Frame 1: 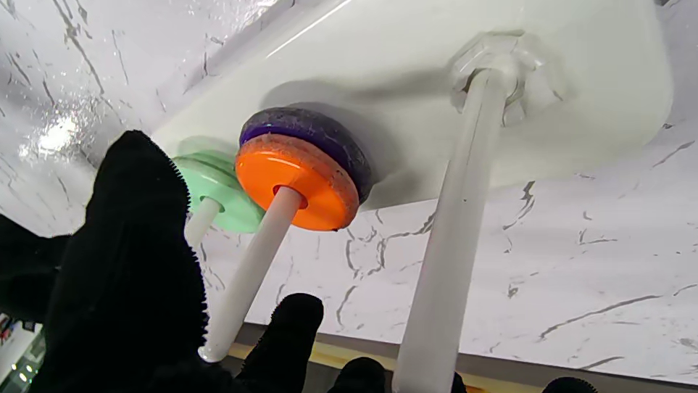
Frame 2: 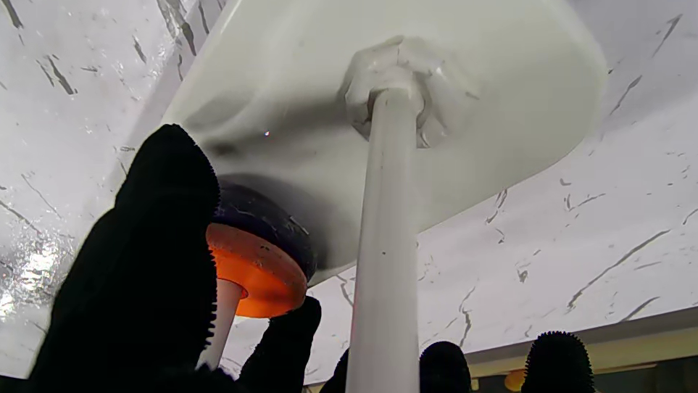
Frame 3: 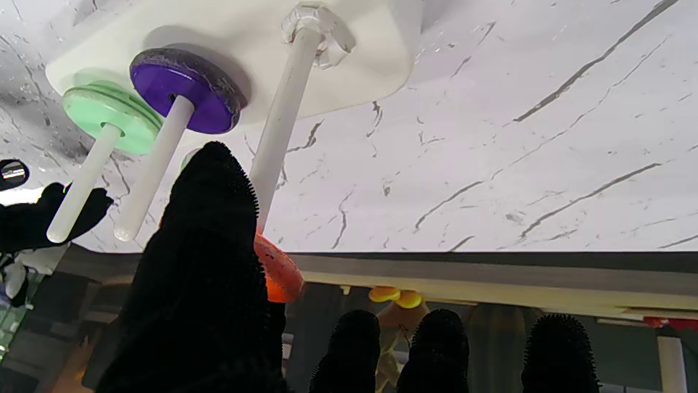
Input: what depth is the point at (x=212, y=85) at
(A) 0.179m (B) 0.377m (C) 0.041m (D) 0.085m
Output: A
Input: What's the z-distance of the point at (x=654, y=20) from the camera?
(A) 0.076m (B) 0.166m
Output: B
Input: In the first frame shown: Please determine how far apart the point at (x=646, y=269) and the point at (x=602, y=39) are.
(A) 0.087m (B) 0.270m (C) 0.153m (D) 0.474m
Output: C
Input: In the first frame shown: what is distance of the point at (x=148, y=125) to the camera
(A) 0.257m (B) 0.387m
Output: A
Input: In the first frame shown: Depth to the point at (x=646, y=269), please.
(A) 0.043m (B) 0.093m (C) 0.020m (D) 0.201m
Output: D
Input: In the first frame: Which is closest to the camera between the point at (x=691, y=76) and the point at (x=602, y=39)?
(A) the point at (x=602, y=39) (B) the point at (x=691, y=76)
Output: A
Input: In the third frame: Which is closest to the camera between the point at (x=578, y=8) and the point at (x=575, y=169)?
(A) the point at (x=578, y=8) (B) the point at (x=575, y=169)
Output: A
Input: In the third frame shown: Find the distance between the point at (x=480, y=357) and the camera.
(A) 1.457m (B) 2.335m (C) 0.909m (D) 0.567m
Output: D
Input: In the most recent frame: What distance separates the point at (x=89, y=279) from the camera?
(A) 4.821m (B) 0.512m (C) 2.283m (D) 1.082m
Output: D
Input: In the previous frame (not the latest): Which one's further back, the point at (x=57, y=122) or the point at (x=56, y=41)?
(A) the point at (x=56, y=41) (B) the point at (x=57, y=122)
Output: B
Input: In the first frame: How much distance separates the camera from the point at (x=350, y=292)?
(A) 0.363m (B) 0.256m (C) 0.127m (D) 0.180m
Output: A
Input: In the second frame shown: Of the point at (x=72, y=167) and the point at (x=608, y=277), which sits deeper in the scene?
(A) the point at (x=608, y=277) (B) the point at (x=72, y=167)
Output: A
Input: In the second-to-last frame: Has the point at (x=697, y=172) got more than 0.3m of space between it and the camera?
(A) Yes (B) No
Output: B
